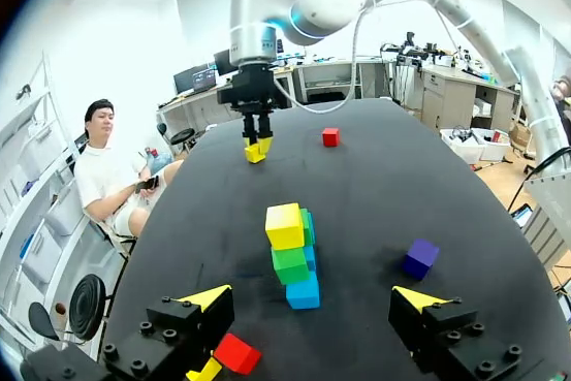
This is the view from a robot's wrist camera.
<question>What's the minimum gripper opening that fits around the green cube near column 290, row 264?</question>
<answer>3.1 centimetres</answer>
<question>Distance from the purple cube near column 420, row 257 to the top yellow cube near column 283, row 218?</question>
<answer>15.1 centimetres</answer>
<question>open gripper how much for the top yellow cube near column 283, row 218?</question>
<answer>3.3 centimetres</answer>
